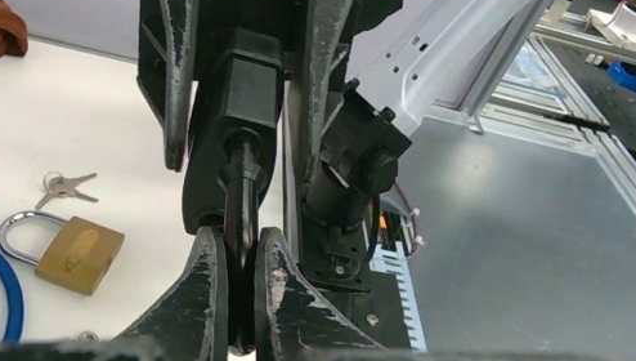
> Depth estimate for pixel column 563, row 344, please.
58.4 cm
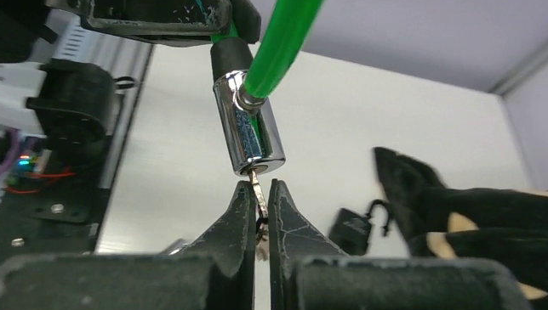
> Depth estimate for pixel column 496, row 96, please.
77.4 cm
